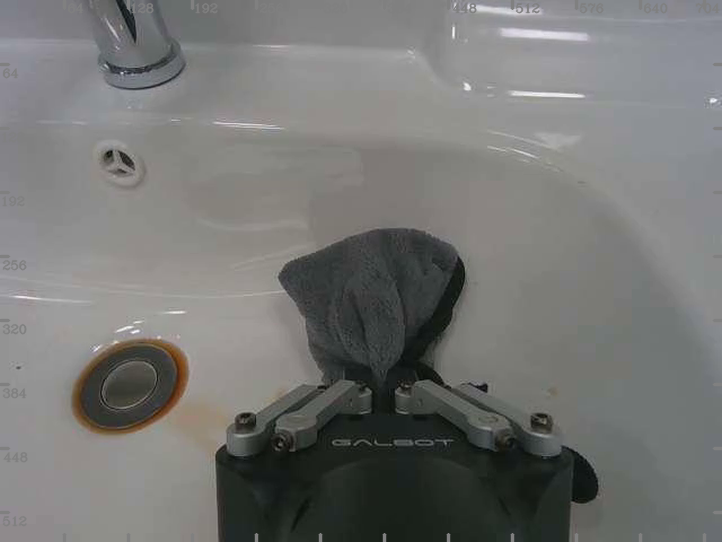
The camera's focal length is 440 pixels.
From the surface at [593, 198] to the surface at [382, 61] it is 15.8 centimetres.
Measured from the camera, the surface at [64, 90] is 25.9 centimetres away.
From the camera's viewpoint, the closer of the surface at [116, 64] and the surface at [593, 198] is the surface at [593, 198].
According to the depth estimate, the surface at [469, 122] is 23.8 centimetres from the camera.
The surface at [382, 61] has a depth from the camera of 27.7 centimetres.
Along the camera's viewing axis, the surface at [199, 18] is 27.9 centimetres out.
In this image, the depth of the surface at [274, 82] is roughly 26.3 centimetres.
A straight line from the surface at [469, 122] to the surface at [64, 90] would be 23.8 centimetres long.
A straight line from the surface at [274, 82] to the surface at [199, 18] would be 7.3 centimetres long.
